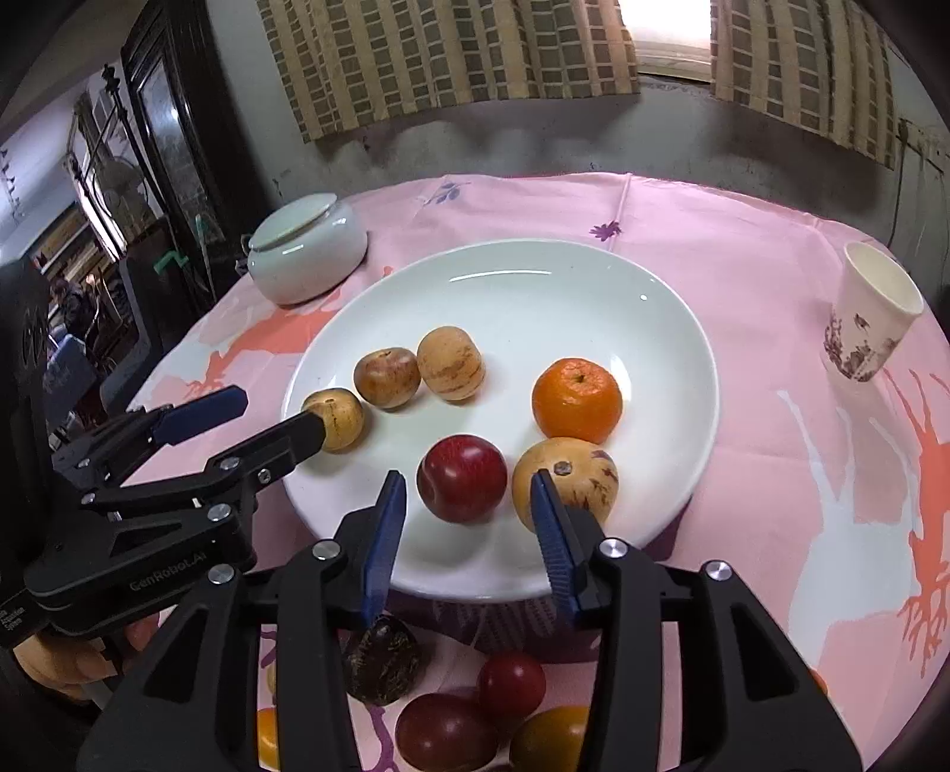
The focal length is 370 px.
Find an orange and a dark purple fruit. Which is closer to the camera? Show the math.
Orange: at (575, 398), depth: about 16.1 cm
Dark purple fruit: at (384, 655), depth: about 10.9 cm
Depths: 10.9 < 16.1
Answer: dark purple fruit
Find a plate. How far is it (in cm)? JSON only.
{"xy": [532, 304], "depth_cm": 25.4}
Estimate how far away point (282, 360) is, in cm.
28.9
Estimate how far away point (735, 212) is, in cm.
28.0
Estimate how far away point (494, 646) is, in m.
0.13
